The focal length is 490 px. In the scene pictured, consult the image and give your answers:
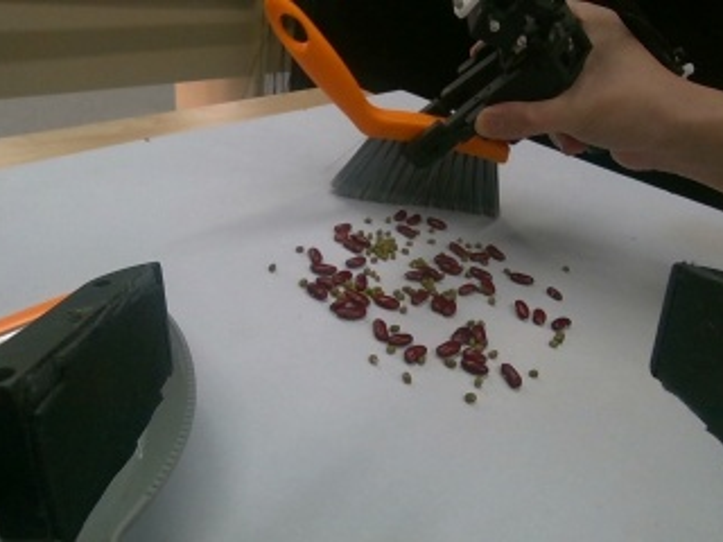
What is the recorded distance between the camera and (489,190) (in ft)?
1.393

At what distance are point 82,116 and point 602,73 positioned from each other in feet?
5.099

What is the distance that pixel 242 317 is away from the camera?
0.271 meters

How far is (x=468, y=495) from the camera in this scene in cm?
20.4

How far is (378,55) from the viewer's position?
1.211 m

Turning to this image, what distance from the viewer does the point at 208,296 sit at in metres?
0.281

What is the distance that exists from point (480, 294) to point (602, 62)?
0.163 m

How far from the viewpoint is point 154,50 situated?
1.506 m

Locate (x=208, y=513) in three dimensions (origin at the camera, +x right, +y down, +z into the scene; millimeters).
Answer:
(-57, 91, 182)

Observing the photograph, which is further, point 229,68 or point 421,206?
point 229,68

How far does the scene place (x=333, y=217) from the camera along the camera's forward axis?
0.376m

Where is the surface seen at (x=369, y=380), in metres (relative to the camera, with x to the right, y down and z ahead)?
(0.004, 0.055, 0.248)

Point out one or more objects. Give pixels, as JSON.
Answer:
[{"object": "brush", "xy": [421, 177]}]

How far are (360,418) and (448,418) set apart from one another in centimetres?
4.3

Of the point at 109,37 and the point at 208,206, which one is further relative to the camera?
the point at 109,37

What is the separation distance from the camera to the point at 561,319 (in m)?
0.310

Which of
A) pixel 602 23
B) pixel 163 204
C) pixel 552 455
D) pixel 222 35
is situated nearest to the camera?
pixel 552 455

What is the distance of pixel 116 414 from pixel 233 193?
1.084ft
